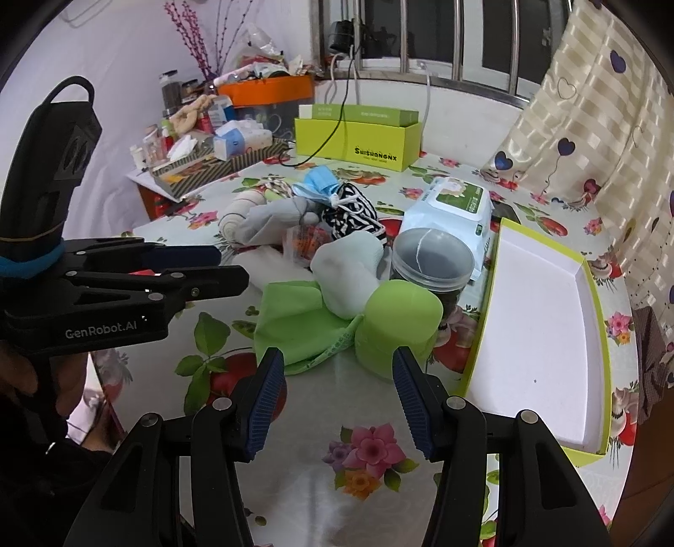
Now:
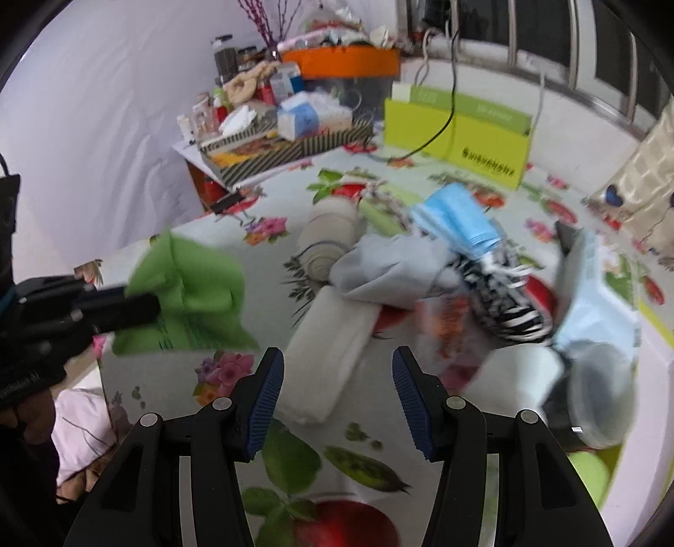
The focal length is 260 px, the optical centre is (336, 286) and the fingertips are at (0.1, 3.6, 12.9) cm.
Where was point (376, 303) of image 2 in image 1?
[264, 242]
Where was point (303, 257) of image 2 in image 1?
[222, 223]
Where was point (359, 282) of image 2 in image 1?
[252, 233]
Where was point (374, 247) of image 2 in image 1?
[258, 210]
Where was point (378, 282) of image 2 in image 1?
[262, 231]
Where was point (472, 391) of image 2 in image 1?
[315, 276]
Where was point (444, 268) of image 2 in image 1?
[305, 212]
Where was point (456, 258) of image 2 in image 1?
[317, 206]
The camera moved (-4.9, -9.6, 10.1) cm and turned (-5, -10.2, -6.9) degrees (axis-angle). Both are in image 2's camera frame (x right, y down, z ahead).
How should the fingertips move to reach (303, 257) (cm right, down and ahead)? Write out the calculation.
Match in image 1: (222, 223)
Lens distortion: too large to triangulate
Estimated depth ≈ 20.4 cm
Right of the camera = (x - centre x) * depth / focal length = (303 - 336) * 20.4 / 260 = -2.6 cm
Down from the camera = (y - centre y) * depth / focal length = (257 - 286) * 20.4 / 260 = -2.3 cm
From the fingertips = (right, down, depth) - fingertips = (-2.6, -2.3, 20.4) - (0.1, 3.6, 12.9) = (-2.7, -5.9, 7.5) cm
Would closing now pinch that exact spot? no
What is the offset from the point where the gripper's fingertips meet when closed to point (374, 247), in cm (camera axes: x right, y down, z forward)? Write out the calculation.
Match in image 1: (258, 210)
Lens distortion: too large to triangulate
Estimated depth ≈ 17.5 cm
Right of the camera = (x - centre x) * depth / focal length = (374 - 336) * 17.5 / 260 = 2.6 cm
Down from the camera = (y - centre y) * depth / focal length = (247 - 286) * 17.5 / 260 = -2.6 cm
From the fingertips = (right, down, depth) - fingertips = (2.6, -2.6, 17.5) - (0.1, 3.6, 12.9) = (2.5, -6.2, 4.6) cm
Would closing now pinch that exact spot? no
